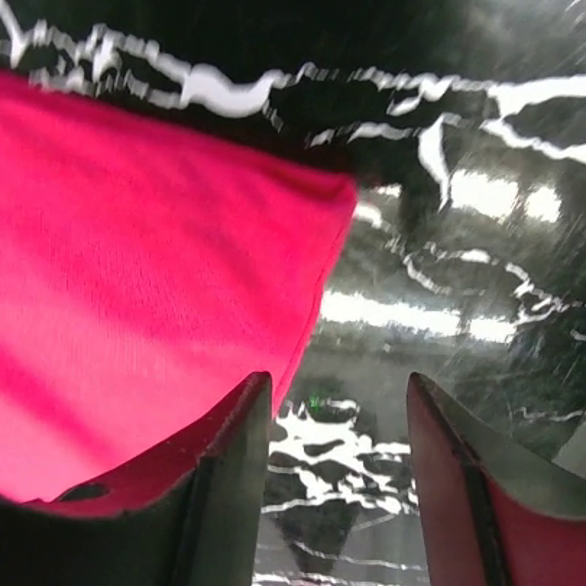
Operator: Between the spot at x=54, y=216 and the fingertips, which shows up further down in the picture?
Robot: The fingertips.
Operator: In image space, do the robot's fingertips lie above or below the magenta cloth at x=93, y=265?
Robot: Below.
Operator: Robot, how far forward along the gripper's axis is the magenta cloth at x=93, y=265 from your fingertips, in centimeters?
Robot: 2.9 cm.
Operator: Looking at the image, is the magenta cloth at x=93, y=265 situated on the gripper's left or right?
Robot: Left.
